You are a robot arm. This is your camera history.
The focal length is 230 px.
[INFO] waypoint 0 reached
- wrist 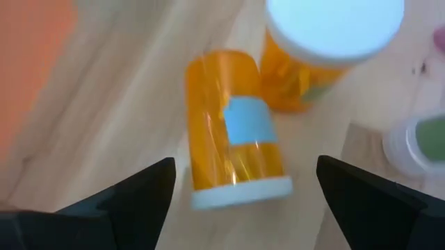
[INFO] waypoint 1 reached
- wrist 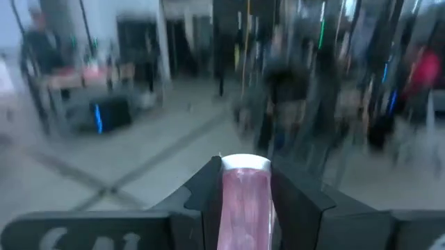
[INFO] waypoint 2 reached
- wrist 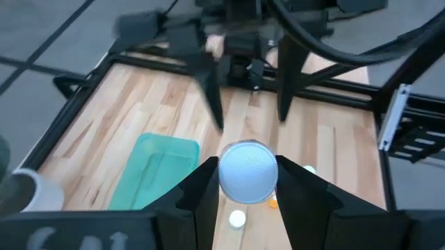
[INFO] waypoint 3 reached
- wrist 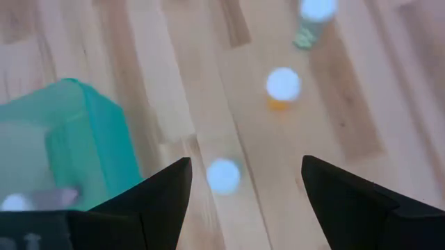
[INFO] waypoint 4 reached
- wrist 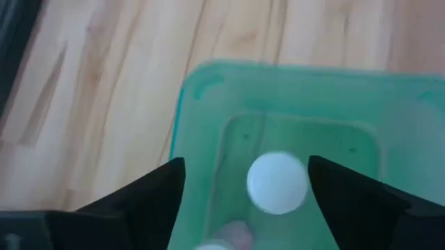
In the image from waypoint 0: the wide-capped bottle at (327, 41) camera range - 7.0 cm
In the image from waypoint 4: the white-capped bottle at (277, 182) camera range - 9.5 cm
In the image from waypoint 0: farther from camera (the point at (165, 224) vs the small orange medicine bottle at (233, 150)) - The point at (165, 224)
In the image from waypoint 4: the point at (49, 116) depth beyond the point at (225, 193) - 4.4 cm
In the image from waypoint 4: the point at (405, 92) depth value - 15.2 cm
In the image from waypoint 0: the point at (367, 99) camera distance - 13.6 cm
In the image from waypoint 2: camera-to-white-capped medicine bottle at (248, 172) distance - 9.7 cm
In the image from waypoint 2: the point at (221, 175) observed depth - 9.7 cm
